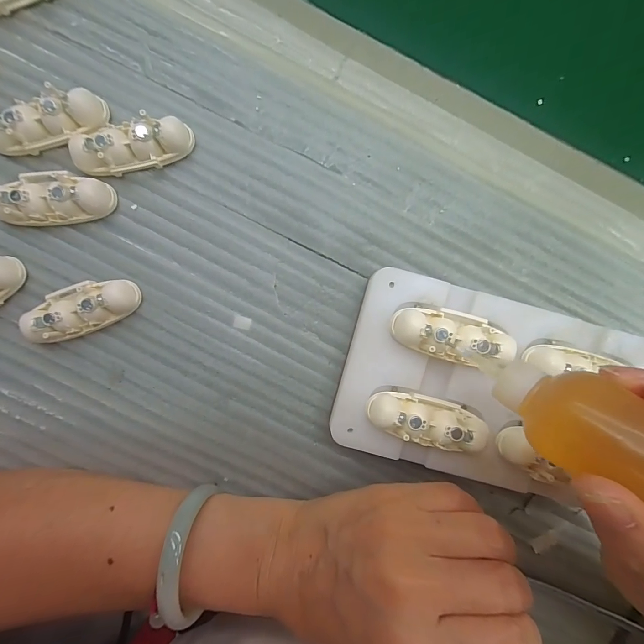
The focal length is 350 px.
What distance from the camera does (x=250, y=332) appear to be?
7.90 inches

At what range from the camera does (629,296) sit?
21.2 cm

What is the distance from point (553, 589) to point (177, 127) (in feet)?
1.14

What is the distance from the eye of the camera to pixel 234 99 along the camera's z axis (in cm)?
19.4

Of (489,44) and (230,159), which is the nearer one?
(230,159)

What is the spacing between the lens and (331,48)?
197 millimetres

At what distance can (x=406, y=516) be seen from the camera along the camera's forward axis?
14.9 cm

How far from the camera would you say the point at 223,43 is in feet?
0.63

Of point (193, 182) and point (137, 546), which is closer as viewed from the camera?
point (137, 546)

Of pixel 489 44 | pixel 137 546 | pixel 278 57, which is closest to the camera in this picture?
pixel 137 546

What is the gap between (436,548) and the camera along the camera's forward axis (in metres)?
0.14

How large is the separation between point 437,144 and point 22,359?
0.27m

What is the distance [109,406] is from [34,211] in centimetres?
11.3

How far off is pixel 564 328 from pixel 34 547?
0.28m

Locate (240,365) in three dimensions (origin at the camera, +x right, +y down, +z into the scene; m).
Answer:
(-0.048, 0.025, 0.200)

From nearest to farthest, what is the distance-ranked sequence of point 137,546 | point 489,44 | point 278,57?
point 137,546
point 278,57
point 489,44

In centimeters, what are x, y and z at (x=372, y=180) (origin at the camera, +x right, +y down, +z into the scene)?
(2.8, -7.9, 19.6)

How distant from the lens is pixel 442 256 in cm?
20.4

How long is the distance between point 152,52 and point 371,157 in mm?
132

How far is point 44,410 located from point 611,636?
1.241 ft

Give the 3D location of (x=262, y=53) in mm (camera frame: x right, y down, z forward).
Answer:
(-33, -148, 193)

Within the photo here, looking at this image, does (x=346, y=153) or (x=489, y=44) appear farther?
(x=489, y=44)

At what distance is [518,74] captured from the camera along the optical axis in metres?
0.28
